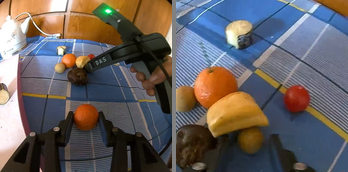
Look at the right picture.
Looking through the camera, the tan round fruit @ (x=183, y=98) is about 12.5 cm away.
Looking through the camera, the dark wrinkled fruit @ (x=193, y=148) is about 10.2 cm away.
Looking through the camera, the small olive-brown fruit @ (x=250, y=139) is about 11.2 cm away.
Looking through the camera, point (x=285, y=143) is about 13.1 cm away.
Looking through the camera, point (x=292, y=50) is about 18.5 cm away.
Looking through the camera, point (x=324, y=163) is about 12.2 cm away.
